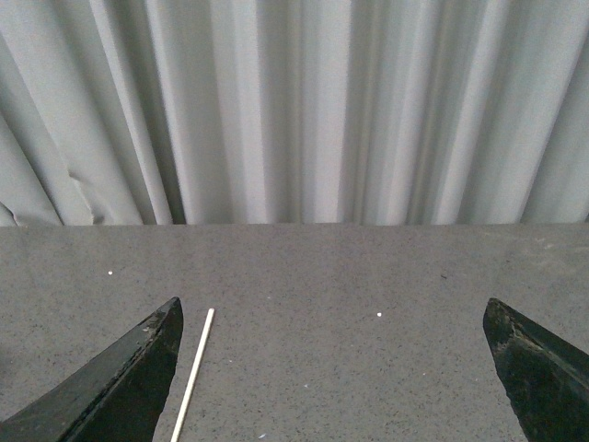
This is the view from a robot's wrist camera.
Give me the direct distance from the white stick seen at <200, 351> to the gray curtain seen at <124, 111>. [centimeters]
39.3 centimetres.
